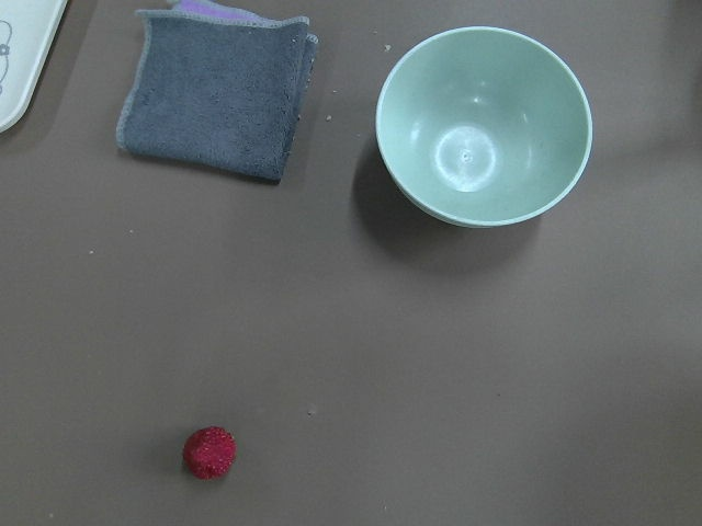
[INFO] distance from camera to the spot at pixel (146,76): 37.8 centimetres
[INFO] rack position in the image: no rack in view
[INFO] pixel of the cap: can't see any cap
